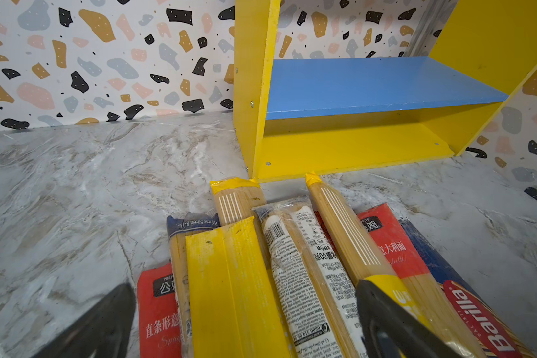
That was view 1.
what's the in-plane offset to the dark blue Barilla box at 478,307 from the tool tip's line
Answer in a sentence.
That's 27.8 centimeters right and 16.3 centimeters down.
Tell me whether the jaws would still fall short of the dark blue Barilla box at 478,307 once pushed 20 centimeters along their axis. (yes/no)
No.
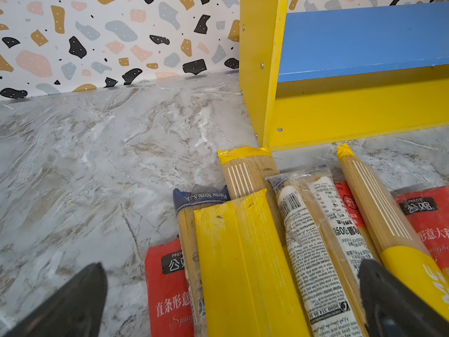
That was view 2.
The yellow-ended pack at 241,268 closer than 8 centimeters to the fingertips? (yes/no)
No.
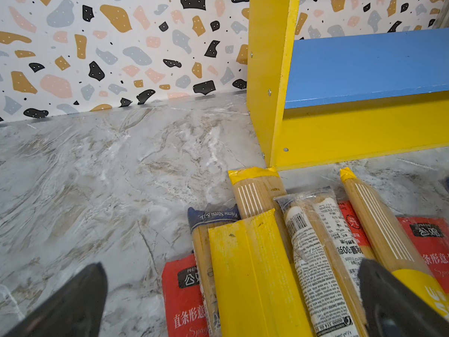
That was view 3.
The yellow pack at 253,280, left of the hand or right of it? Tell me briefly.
Right.
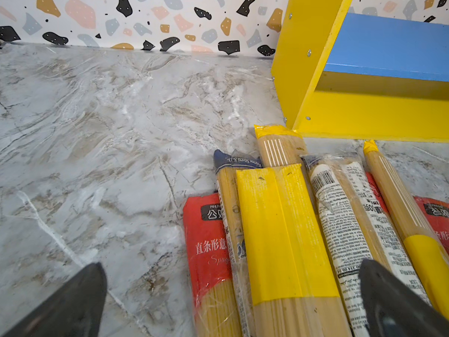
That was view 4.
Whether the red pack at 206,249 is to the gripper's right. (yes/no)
No.
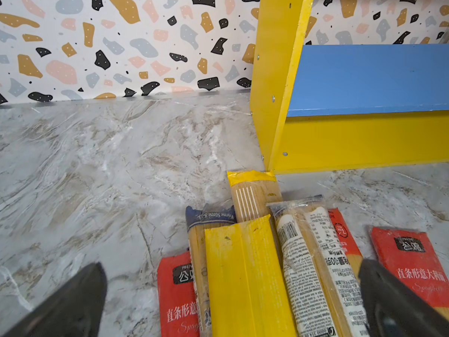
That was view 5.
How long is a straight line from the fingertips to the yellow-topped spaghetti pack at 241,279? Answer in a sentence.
I estimate 20.7 centimeters.
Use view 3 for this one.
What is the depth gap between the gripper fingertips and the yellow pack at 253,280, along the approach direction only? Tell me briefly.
11.1 centimeters more.
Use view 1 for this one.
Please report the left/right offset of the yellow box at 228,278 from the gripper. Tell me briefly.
1.7 centimeters left, roughly.
